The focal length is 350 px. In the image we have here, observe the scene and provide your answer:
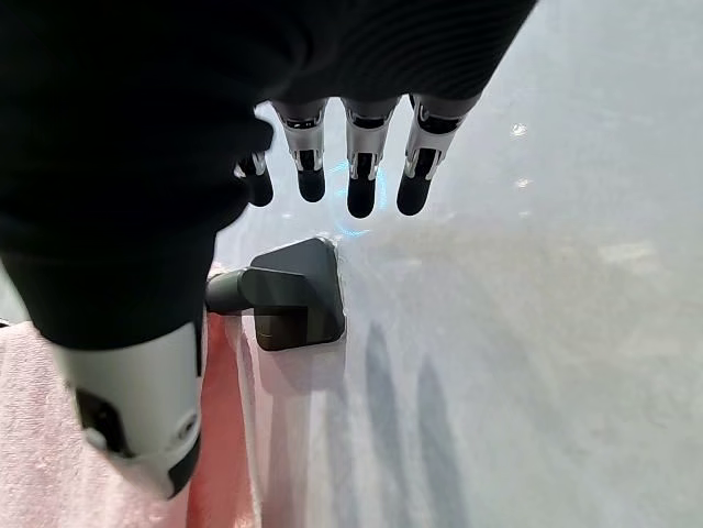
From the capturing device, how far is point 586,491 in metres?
0.188

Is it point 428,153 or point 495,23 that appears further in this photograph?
point 428,153

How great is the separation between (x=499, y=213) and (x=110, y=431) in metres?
0.245

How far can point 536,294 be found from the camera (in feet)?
0.720

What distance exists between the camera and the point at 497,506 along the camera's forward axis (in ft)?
0.671

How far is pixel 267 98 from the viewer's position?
63mm

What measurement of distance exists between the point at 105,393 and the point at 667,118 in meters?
0.296

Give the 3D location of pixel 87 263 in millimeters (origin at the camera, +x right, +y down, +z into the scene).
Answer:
(-36, -2, 51)

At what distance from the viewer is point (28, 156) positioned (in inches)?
1.81

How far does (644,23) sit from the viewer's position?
21.3 centimetres

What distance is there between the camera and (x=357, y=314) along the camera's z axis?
0.913ft

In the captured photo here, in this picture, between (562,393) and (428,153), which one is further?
(562,393)

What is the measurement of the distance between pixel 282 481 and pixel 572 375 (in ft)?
0.726

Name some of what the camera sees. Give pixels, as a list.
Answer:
- bracket (297, 290)

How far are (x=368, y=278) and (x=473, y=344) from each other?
0.305ft

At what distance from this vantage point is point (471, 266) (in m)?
0.242

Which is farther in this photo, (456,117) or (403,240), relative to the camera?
(403,240)

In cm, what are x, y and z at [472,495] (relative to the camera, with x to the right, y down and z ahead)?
(8.5, 13.1, 21.2)
